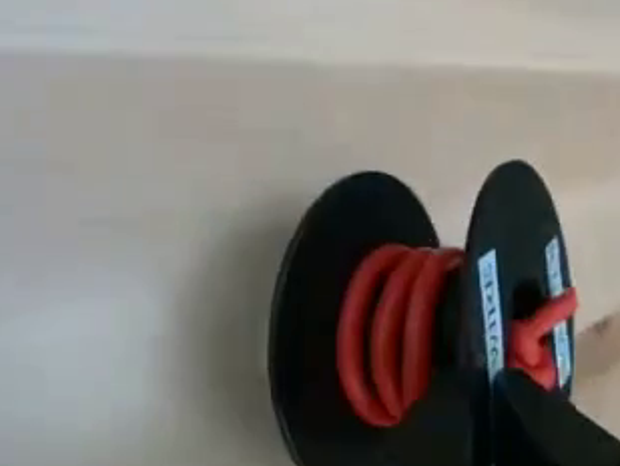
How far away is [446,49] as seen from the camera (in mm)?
190

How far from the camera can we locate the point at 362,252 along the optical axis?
5.29 inches

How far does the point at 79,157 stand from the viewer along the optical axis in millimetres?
122

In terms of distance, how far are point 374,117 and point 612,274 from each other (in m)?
0.113

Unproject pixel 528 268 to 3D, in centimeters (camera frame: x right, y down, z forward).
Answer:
(4.2, 0.7, 12.0)

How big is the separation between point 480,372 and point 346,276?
0.137 ft

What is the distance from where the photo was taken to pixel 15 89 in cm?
11.9

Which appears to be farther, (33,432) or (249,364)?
(249,364)

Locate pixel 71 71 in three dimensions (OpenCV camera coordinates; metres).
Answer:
(-0.042, -0.028, 0.125)

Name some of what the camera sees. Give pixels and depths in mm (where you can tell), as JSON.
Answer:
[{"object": "red wire", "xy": [398, 332]}, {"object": "small black spool", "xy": [358, 352], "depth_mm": 118}]

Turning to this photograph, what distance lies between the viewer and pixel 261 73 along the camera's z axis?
0.490ft

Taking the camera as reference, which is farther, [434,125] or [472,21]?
[472,21]

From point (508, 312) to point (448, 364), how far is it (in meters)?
0.014

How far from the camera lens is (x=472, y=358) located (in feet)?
0.315

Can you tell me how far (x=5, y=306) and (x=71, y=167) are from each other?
0.026m

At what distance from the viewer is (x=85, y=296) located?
0.116 meters

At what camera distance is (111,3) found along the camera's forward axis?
13.3cm

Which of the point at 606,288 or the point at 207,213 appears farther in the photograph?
the point at 606,288
